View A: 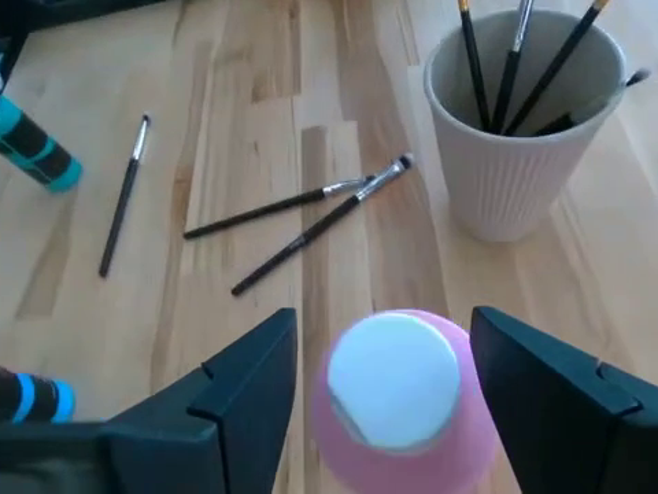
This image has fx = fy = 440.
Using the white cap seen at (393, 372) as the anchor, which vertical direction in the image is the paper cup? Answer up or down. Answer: up
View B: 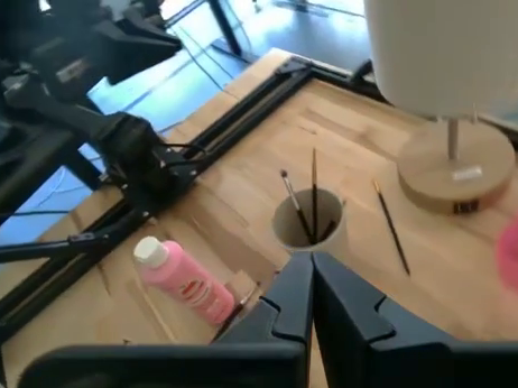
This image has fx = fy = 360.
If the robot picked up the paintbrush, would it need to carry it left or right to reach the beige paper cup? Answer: left
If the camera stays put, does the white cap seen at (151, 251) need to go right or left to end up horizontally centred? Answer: right
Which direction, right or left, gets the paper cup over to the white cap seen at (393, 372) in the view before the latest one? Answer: left
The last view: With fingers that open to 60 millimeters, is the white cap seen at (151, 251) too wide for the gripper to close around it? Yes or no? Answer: no
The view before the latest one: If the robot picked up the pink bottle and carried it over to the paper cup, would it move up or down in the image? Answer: up
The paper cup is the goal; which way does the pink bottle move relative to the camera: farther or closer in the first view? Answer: farther
